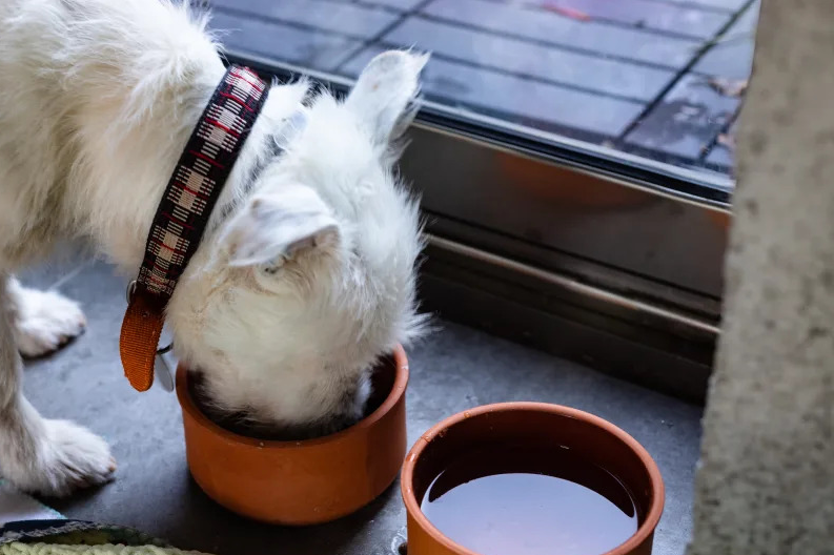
(1) Please report the distance between the lens and the patterned collar strap at (185, 214). [inches]
Solution: 31.3 inches.
(2) Are the camera and the surface at (170, 498) less than 17 inches apart? Answer yes or no.
Solution: No.
(3) Tell me the distance from the camera to the surface at (206, 434). [inches]
Solution: The depth is 35.2 inches.
(4) Under 60 inches from the camera, the surface at (139, 182)? Answer yes or no.
Solution: Yes.
(5) Give me the range from the camera to the surface at (61, 448). [inches]
Solution: It's 37.9 inches away.
(6) what's the real distance the patterned collar strap at (185, 214) to the surface at (170, 498)
[inches]
Solution: I'd say 9.2 inches.
